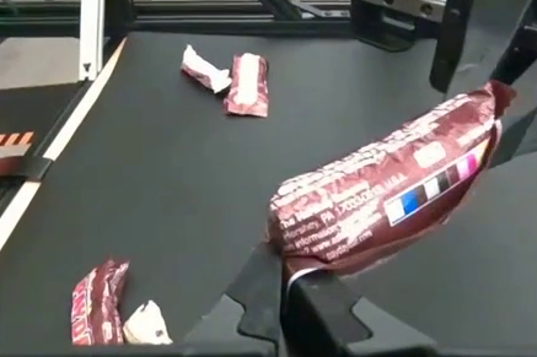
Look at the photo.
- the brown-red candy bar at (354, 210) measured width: 3cm
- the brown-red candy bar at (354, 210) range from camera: 10cm
